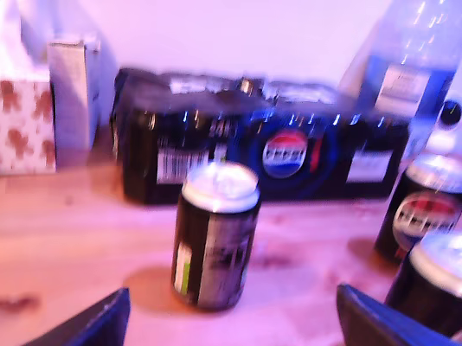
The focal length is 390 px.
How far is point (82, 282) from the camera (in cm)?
34.7
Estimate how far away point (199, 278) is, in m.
0.313
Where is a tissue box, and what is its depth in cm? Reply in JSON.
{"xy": [0, 117], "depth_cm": 46.3}
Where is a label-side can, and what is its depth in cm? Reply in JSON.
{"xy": [219, 202], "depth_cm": 28.3}
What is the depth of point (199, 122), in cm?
44.2
